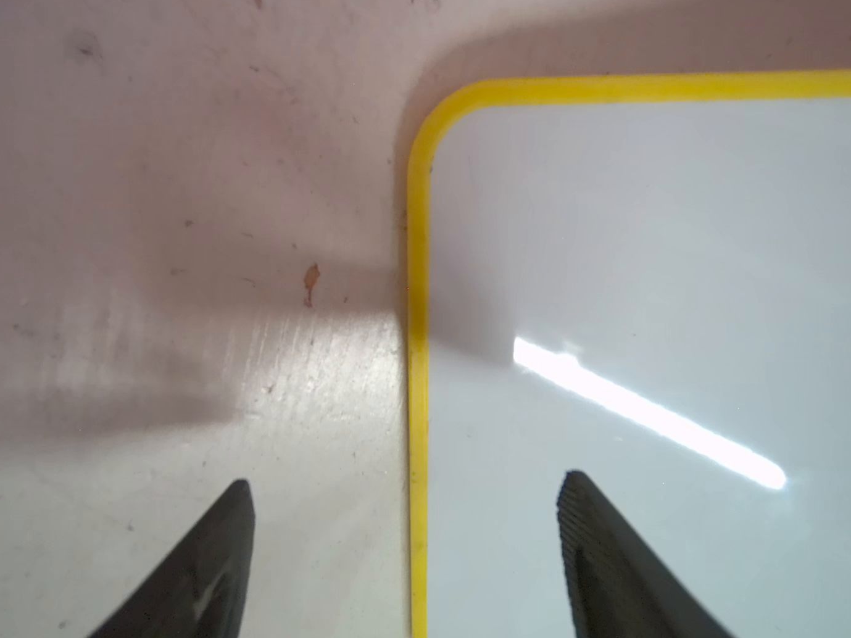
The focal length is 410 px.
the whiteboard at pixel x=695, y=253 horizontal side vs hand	right
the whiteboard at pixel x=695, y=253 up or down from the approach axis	up
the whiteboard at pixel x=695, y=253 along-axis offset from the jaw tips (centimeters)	6.8
